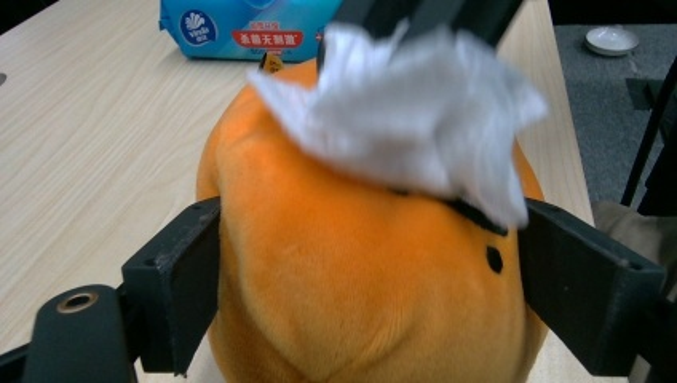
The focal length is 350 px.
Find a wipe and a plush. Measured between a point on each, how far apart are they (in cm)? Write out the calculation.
Wipe: at (452, 114), depth ≈ 6.6 cm
Plush: at (369, 283), depth ≈ 7.5 cm
Gap across the image ≈ 3.8 cm
Depth gap = 7.5 - 6.6 = 0.9 cm
Straight-line distance = sqrt(gap across the image^2 + depth gap^2) = sqrt(3.8^2 + 0.9^2) = 3.9 cm
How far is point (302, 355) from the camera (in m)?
0.069
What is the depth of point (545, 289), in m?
0.076
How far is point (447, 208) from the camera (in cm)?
8.3
